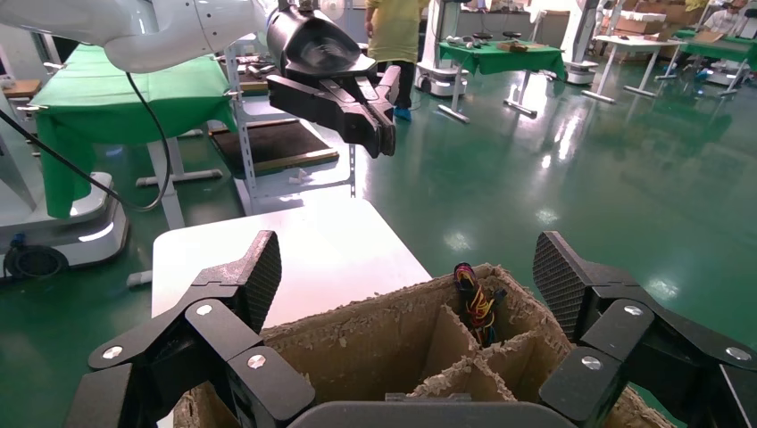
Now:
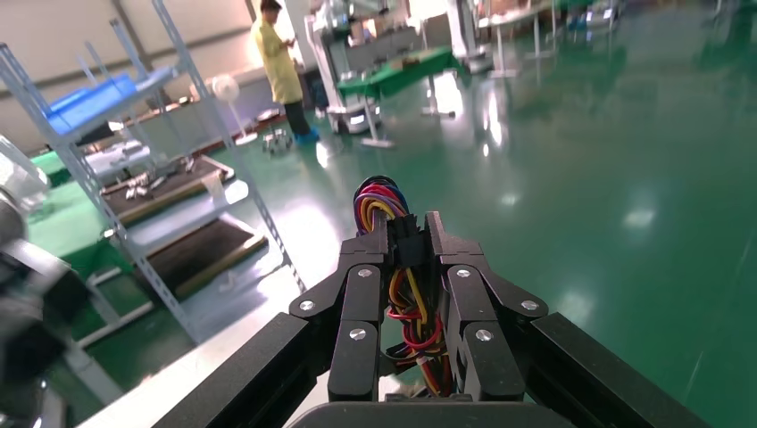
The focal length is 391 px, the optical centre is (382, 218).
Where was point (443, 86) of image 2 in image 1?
[534, 84]
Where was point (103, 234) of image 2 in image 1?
[226, 92]
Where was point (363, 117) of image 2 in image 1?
[450, 83]
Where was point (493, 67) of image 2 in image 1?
[590, 85]
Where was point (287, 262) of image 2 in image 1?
[350, 181]
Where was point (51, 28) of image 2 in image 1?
out of view
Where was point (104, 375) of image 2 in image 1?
[179, 208]
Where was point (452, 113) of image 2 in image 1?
[534, 113]
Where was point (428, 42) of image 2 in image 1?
[536, 35]
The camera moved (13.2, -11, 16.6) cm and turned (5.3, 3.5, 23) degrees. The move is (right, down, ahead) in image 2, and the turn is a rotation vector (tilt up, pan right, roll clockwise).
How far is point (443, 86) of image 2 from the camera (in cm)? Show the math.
Match in image 1: (534, 84)
Lens distortion: small
Corrected for the turn = (534, 84) rotated by (-5.3, -3.5, -23) degrees = (450, 83)
Shift in x = 450 - 443 = 7 px, too small to triangulate
Estimated depth ≈ 584.8 cm
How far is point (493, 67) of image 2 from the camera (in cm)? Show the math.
Match in image 1: (590, 85)
Lens distortion: small
Corrected for the turn = (590, 85) rotated by (-5.3, -3.5, -23) degrees = (498, 65)
Shift in x = 498 - 493 = 5 px, too small to triangulate
Estimated depth ≈ 618.6 cm
